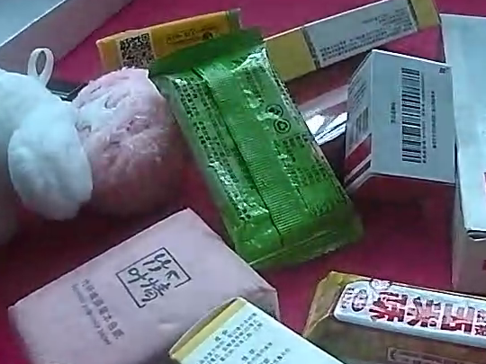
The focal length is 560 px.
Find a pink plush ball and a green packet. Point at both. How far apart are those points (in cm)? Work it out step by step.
Pink plush ball: pixel (125, 125), depth: about 20.0 cm
Green packet: pixel (275, 190), depth: about 19.5 cm
Difference in the image plane: about 6.3 cm
Depth difference = 20.0 - 19.5 = 0.5 cm
Straight-line distance = sqrt(difference in the image plane^2 + depth difference^2) = sqrt(6.3^2 + 0.5^2) = 6.3 cm
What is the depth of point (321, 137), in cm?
22.2
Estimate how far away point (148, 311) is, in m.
0.150
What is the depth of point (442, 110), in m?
0.198
